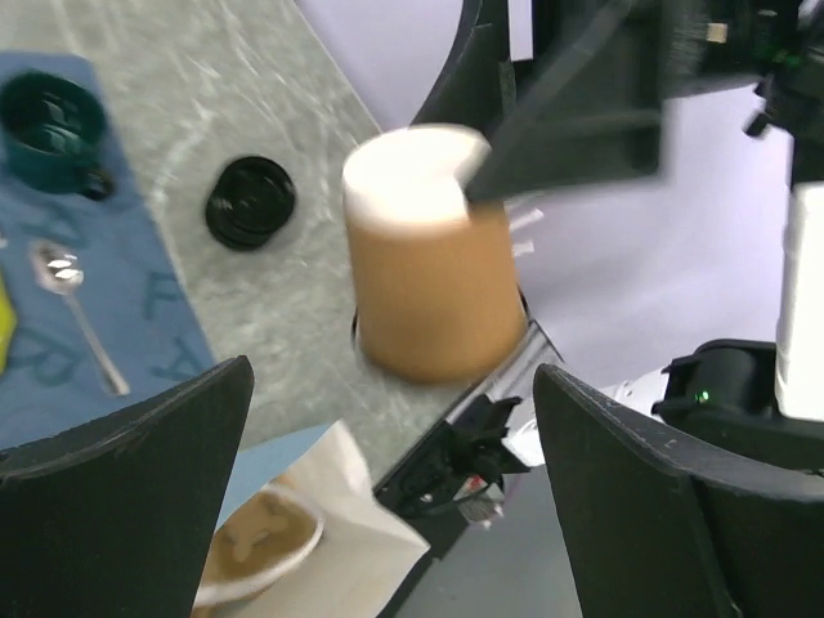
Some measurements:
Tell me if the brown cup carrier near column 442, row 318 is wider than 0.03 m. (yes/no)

yes

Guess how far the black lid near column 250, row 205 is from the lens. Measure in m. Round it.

Depth: 0.57 m.

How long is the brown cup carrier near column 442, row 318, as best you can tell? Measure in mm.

110 mm.

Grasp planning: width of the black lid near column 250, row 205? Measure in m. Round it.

My estimate is 0.08 m.

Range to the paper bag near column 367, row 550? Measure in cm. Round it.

The camera is 39 cm from the paper bag near column 367, row 550.

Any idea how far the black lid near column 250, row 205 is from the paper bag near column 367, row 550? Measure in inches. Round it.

That's roughly 15 in.

